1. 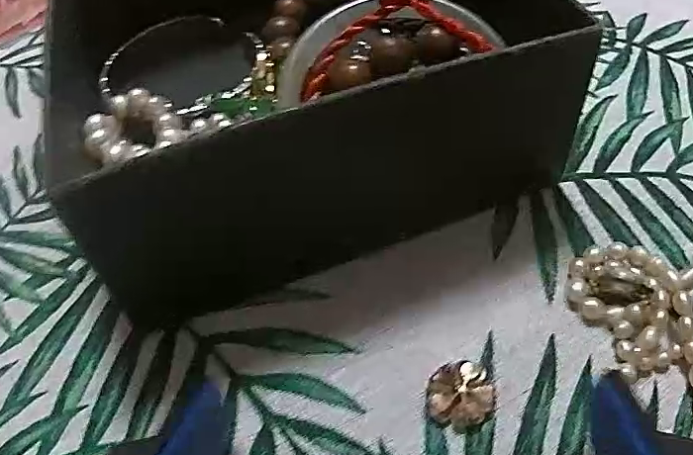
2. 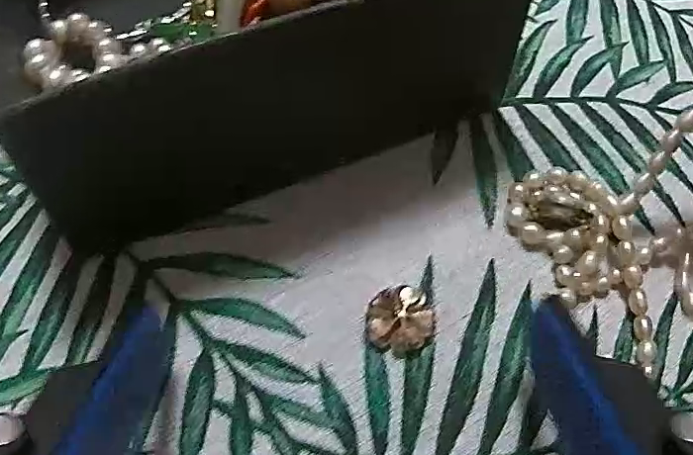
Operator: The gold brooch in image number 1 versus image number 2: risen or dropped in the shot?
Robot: dropped
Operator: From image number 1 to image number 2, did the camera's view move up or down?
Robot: down
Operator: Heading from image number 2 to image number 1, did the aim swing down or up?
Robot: up
